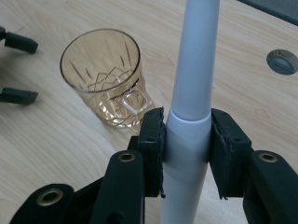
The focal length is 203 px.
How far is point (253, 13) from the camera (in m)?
0.35
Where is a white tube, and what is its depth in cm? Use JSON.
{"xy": [194, 70], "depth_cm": 7.6}
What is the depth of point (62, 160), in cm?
25.2
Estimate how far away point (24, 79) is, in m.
0.30
